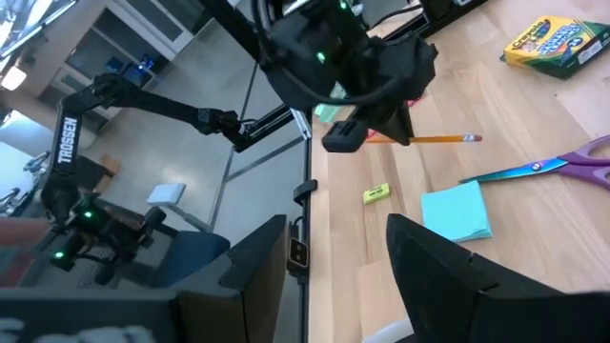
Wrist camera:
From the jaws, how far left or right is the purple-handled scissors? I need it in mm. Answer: right: 295 millimeters
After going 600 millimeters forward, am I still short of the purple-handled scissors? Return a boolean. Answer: false
